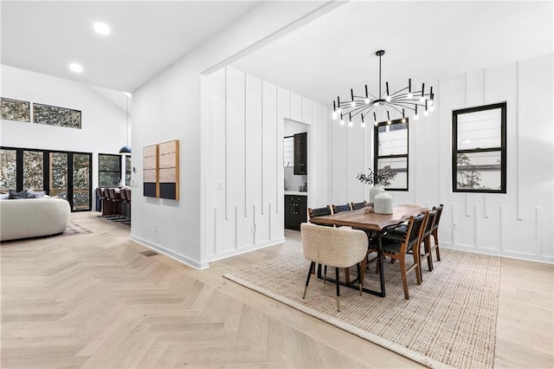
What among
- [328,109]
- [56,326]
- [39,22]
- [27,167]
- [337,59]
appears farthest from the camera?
[27,167]

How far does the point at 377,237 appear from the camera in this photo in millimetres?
2703

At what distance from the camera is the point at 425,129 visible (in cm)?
475

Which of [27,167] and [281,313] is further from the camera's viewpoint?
[27,167]

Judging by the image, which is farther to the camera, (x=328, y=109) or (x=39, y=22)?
(x=328, y=109)

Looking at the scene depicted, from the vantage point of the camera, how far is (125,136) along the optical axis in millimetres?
10273

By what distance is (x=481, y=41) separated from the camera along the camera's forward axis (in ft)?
10.8

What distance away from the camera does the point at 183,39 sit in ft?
10.5

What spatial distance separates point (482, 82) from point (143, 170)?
5.73 meters

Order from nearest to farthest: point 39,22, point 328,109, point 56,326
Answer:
1. point 56,326
2. point 39,22
3. point 328,109

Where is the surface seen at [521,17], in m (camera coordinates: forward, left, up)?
(2.86, -2.63, 1.79)

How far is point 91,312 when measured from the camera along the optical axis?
2295 millimetres

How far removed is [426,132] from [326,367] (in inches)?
174

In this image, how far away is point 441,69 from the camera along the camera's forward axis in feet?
13.5

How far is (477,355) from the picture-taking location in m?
1.73

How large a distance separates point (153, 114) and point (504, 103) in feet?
18.0

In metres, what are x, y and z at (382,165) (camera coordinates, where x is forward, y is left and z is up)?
(5.41, -2.14, 0.38)

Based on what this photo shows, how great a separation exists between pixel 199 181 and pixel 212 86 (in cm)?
141

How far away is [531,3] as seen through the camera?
2.63m

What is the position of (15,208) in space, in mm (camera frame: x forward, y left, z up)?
(4789, 4717, -429)

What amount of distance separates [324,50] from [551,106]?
10.7 ft

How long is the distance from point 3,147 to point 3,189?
1222mm

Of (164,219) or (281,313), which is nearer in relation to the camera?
(281,313)
